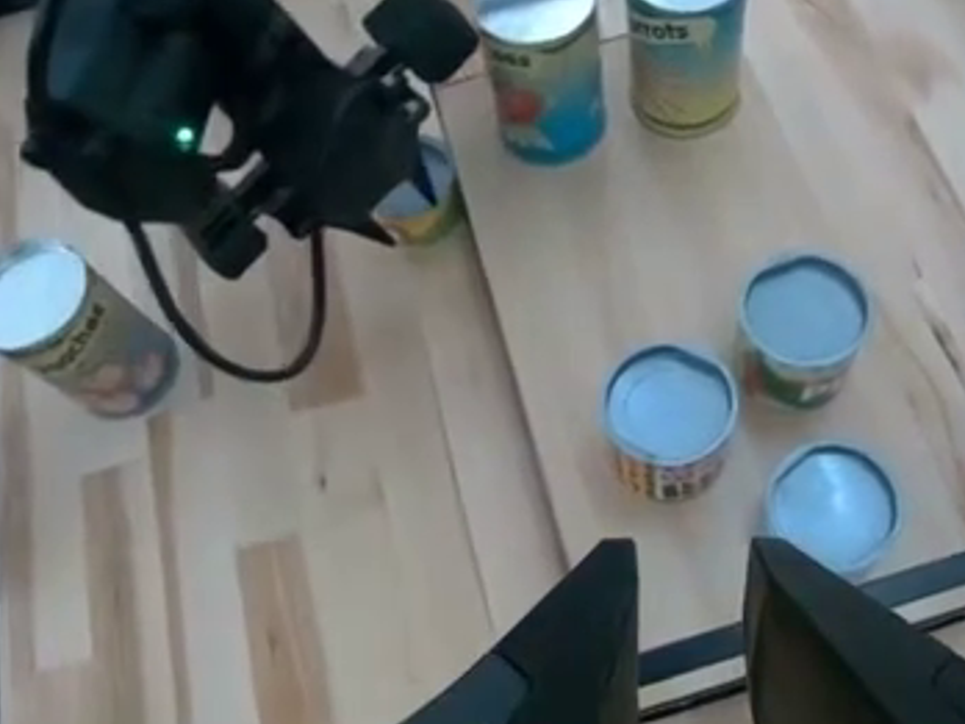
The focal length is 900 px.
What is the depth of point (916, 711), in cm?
6.5
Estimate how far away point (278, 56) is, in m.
0.41
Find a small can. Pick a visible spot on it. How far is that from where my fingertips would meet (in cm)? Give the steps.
Where the fingertips would meet: at (694, 582), depth ≈ 10.9 cm
Small can: at (45, 312), depth ≈ 47.4 cm
Ahead = object depth - fingertip depth = 47.4 - 10.9 = 36.5 cm
Right of the fingertips ≈ -30.9 cm
Down from the fingertips ≈ -8.1 cm
Straight-line distance = √(ahead² + right² + down²) = √(36.5² + (-30.9)² + (-8.1)²) = 48.5 cm
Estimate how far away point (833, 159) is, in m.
0.60
